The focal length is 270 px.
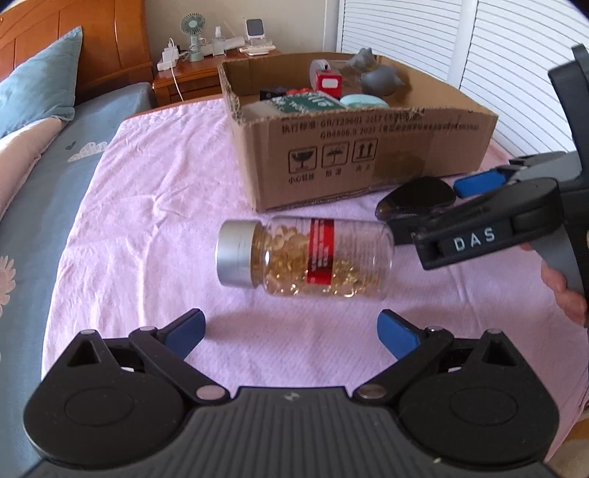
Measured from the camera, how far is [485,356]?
70 mm

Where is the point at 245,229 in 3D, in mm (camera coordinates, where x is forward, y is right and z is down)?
(139, -24, -9)

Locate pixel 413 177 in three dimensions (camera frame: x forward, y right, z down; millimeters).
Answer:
(219, 107, -62)

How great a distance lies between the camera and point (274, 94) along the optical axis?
26.1 cm

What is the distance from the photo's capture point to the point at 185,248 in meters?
0.18

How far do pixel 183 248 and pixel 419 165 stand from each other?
7.94 inches

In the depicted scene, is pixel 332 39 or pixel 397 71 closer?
pixel 397 71

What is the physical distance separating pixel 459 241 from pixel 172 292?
0.16 m

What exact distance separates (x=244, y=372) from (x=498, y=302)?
6.96 inches

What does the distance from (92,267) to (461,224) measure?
0.790 feet

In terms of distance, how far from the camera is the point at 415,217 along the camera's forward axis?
0.16 metres

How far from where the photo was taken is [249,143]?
0.15 m

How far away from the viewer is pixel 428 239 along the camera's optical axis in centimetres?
11.5

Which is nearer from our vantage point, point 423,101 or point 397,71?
point 423,101

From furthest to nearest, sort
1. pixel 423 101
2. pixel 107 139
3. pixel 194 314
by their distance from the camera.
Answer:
pixel 107 139
pixel 423 101
pixel 194 314

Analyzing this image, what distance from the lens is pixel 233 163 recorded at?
24.8 cm

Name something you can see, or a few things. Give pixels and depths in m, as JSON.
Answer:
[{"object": "nightstand", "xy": [206, 70], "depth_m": 0.688}, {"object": "pink cloth", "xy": [154, 205], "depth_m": 0.212}, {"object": "box", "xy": [368, 146], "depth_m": 0.181}]

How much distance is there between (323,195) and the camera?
20.5 centimetres
